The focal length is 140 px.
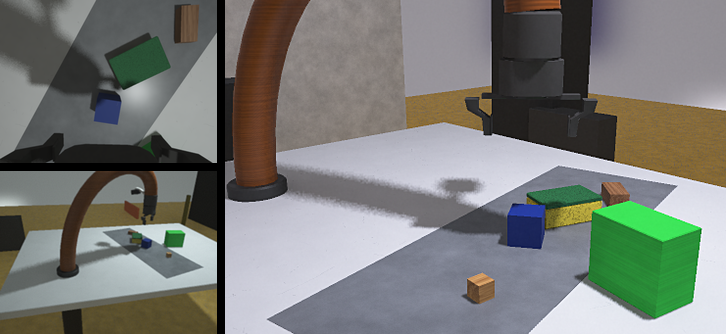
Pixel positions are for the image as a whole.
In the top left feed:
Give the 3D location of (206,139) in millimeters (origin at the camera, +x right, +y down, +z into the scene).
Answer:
(199, 118, 286)

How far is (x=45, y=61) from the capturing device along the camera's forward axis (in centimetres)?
26.6

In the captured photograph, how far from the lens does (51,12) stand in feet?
0.826

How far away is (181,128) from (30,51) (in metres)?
0.332

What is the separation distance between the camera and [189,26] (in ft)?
0.759

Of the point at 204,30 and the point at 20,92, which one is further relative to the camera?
the point at 20,92

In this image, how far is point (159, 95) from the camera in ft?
0.895

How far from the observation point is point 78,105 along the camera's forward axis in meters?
0.278

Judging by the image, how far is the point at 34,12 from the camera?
0.828ft

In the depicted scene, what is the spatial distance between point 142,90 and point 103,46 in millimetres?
113

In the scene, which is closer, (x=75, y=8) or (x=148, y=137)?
(x=75, y=8)

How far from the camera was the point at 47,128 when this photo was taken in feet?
0.938

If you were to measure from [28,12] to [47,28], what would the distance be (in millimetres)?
42

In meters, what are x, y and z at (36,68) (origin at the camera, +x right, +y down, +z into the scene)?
(-0.137, -0.025, 0.268)

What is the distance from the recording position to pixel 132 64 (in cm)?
23.0

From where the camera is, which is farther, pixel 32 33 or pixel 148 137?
pixel 148 137

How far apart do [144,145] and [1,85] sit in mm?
308
